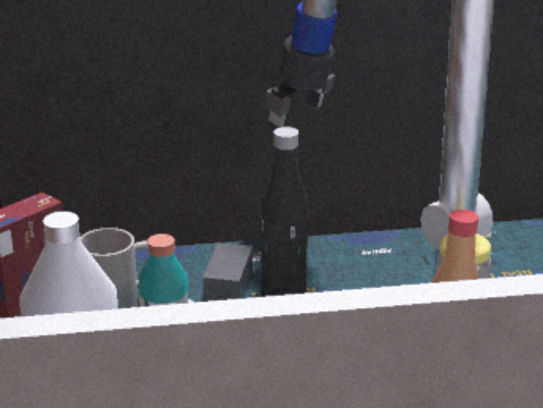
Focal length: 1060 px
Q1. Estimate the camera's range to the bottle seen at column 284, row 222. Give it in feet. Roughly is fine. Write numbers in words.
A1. Four feet

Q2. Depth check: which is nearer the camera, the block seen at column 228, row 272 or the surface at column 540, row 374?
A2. The surface at column 540, row 374

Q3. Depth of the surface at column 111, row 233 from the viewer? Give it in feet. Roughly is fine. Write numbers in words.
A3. Four feet

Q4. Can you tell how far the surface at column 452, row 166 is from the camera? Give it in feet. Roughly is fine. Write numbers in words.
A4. Four feet

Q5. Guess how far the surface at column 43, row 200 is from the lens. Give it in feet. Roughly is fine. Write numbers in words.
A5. Four feet

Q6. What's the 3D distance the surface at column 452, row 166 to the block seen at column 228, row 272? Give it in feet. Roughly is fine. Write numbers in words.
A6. One foot

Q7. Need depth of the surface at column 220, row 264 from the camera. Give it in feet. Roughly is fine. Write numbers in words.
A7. Five feet

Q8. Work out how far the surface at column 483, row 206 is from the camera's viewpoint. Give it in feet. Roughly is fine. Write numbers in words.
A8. Four feet

